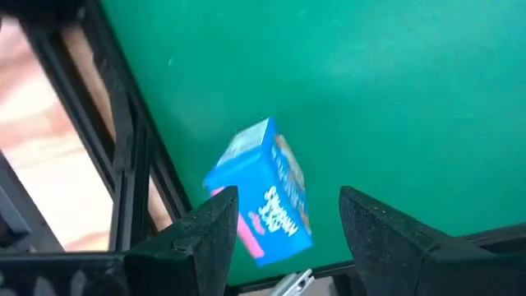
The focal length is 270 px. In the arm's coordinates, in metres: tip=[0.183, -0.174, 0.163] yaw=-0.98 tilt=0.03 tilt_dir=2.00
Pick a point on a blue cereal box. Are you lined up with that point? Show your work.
Blue cereal box: at (256, 167)
Going straight down, the gripper lands at: (281, 112)
Gap right in the image ≈ -0.017 m
Gap up in the image ≈ -0.007 m
Image right, in the arm's axes = (cos(yaw), sin(yaw)) = (cos(-0.98), sin(-0.98)) = (0.557, -0.830)
Image up, in the arm's axes = (-sin(yaw), cos(yaw)) = (0.830, 0.557)
Move = gap right × image right + gap up × image up = -0.017 × (0.557, -0.830) + (-0.007) × (0.830, 0.557) = (-0.015, 0.010) m
Goal = tip + move = (0.183, -0.174) + (-0.015, 0.010) = (0.168, -0.164) m
Length of the move = √((-0.015)² + 0.010²) = 0.018 m
Lined up (within 0.02 m)? 0.018 < 0.02, so yes
